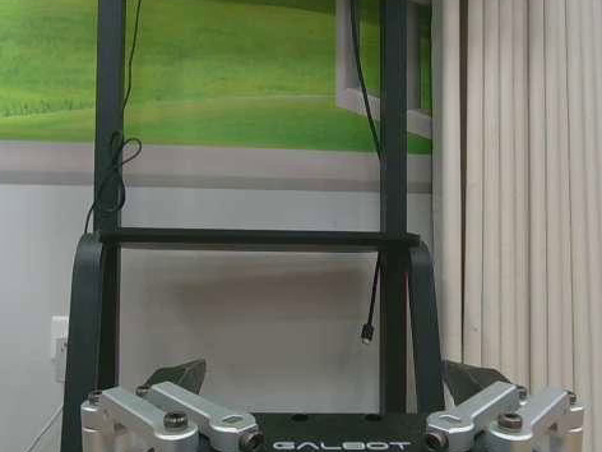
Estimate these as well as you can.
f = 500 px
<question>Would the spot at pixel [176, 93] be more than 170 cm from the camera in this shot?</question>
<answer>No</answer>
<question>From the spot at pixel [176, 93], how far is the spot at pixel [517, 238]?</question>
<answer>Roughly 71.9 cm</answer>
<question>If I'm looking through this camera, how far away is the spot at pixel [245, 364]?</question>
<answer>Roughly 99.5 cm</answer>
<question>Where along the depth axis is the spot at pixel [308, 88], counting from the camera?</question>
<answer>Roughly 105.4 cm</answer>
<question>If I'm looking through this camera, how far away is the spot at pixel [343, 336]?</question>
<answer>Roughly 102.5 cm</answer>
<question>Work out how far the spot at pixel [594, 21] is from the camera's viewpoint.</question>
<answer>Roughly 99.9 cm</answer>
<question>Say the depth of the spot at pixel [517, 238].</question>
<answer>Roughly 93.2 cm</answer>
